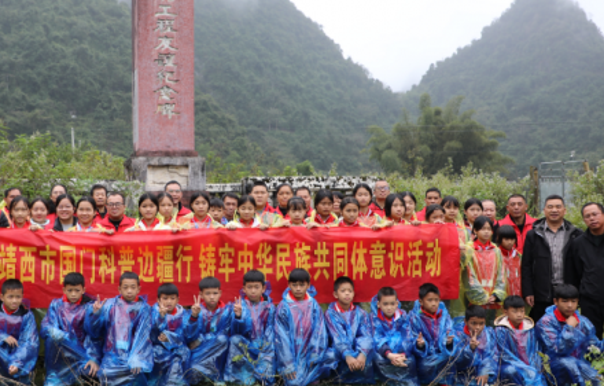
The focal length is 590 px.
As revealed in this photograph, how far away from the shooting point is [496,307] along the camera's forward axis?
5351mm

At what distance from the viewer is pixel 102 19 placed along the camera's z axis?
36133 mm

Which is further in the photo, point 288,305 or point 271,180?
point 271,180

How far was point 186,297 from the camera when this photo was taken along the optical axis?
507 centimetres

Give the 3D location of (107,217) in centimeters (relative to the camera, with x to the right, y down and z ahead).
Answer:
(-189, 24, 558)

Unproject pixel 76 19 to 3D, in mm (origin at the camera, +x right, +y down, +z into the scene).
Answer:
(-14020, -10745, 34807)

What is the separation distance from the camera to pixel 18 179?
22.8 ft

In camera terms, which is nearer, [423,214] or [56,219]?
[56,219]

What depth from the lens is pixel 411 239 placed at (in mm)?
5371

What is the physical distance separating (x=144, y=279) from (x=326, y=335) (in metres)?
1.59

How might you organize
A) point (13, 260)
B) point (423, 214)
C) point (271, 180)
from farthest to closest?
point (271, 180)
point (423, 214)
point (13, 260)

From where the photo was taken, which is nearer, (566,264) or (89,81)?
(566,264)

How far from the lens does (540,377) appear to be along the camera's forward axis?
14.9ft

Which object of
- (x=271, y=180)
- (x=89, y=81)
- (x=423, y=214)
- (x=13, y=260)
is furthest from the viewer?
(x=89, y=81)

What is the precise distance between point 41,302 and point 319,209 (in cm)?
278

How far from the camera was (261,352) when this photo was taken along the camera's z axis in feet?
15.2

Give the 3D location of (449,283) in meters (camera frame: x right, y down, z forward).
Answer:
(1.28, 0.79, 5.34)

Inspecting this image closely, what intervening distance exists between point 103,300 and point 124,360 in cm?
62

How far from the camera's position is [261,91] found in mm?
42598

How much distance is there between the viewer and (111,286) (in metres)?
4.93

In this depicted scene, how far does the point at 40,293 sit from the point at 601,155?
128 feet

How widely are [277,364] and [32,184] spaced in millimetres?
4235

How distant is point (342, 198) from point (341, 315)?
80.2 inches
